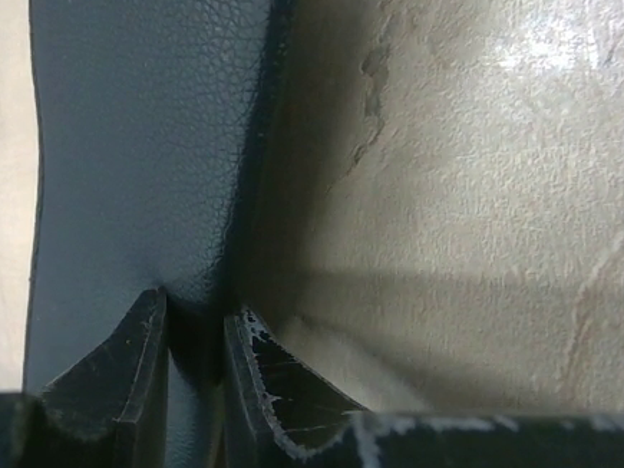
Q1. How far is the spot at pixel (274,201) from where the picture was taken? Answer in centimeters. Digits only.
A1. 15.3

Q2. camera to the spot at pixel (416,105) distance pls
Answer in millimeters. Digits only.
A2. 119

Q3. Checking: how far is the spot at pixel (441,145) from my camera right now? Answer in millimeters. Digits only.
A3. 118

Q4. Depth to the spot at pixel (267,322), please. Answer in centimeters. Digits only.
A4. 16.7

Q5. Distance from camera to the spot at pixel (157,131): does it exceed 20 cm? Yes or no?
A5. No.

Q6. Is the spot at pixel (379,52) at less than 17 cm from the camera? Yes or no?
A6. Yes.

